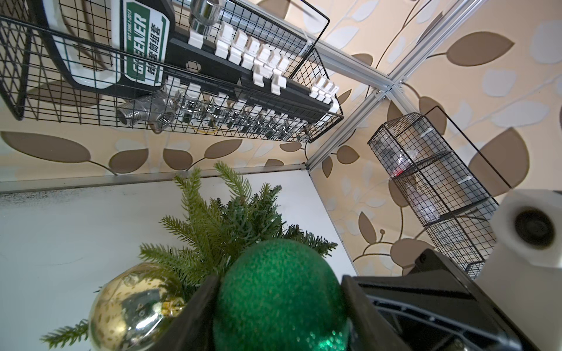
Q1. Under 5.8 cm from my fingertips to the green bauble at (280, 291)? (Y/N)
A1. Y.

